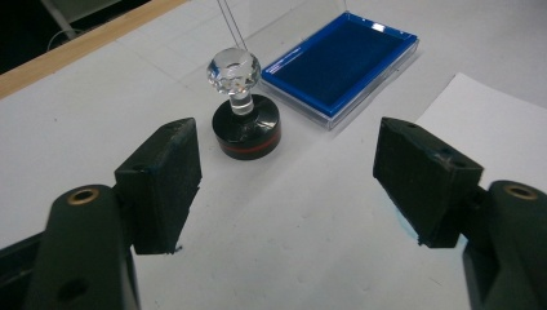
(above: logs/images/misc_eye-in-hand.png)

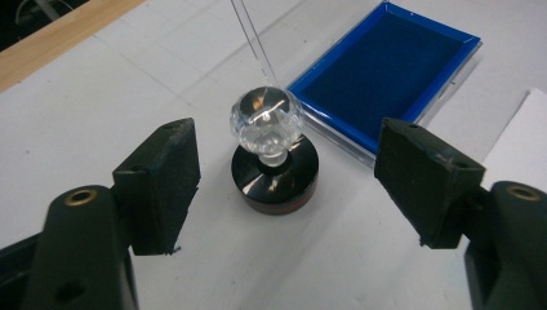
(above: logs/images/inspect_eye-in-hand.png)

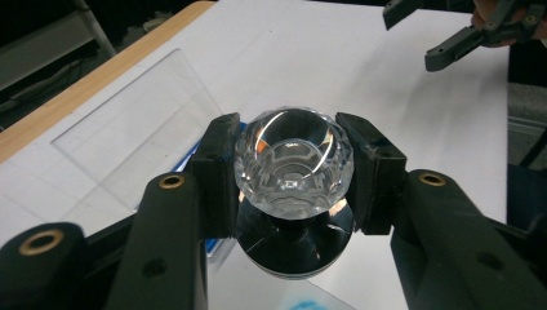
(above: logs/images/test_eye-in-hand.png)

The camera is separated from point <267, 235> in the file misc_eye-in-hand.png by 18.3 cm.
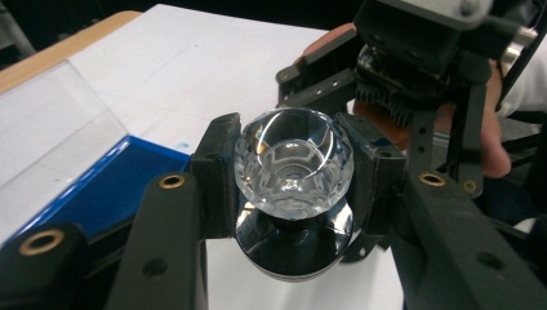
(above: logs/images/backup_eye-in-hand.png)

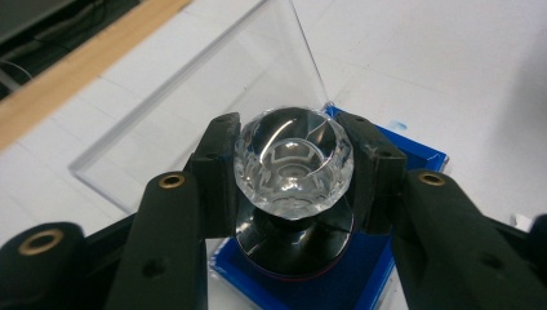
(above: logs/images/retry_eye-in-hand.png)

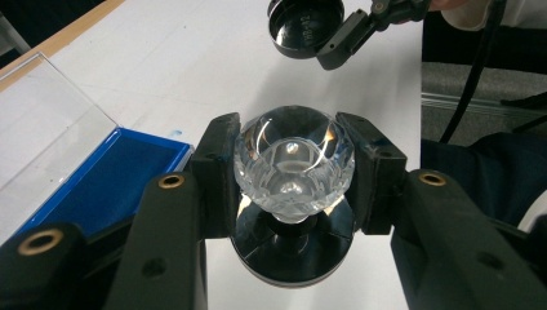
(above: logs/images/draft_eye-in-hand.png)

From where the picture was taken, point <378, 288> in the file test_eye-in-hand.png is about 20.1 cm away.
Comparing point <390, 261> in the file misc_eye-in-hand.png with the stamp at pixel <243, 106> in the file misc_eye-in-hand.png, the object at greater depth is the stamp at pixel <243, 106> in the file misc_eye-in-hand.png.
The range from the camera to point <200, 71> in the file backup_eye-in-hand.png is 40.0 cm.
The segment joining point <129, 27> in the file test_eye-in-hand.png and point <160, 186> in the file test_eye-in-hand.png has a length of 240.0 cm.
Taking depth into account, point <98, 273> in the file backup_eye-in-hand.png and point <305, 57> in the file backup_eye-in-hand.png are 15.2 cm apart.
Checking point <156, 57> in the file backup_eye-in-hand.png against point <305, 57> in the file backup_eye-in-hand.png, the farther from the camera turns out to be point <156, 57> in the file backup_eye-in-hand.png.
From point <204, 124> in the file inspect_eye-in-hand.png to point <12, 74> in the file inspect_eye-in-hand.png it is 23.4 cm.
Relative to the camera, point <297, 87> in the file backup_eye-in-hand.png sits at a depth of 17.7 cm.
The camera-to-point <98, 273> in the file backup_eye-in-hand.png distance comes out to 6.2 cm.
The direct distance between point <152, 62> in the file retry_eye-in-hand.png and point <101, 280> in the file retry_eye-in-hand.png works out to 25.9 cm.
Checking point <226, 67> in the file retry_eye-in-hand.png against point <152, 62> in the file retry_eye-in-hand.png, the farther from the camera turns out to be point <152, 62> in the file retry_eye-in-hand.png.
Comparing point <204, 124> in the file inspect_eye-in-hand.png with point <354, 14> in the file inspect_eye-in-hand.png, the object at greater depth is point <354, 14> in the file inspect_eye-in-hand.png.
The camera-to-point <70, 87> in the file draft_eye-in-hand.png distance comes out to 35.3 cm.
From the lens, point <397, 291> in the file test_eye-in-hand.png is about 19.8 cm away.
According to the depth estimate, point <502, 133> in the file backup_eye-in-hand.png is 125.9 cm from the camera.
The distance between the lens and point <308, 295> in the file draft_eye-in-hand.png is 18.0 cm.
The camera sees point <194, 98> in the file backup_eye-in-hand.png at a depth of 35.6 cm.
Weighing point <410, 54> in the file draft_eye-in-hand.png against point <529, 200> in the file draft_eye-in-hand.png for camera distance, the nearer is point <529, 200> in the file draft_eye-in-hand.png.
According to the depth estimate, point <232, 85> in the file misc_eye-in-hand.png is 17.8 cm from the camera.
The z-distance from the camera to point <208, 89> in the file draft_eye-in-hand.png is 32.3 cm.
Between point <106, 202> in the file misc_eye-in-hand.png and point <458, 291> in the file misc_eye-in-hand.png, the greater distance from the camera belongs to point <458, 291> in the file misc_eye-in-hand.png.
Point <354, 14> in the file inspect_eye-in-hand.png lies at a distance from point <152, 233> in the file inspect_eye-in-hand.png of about 26.4 cm.
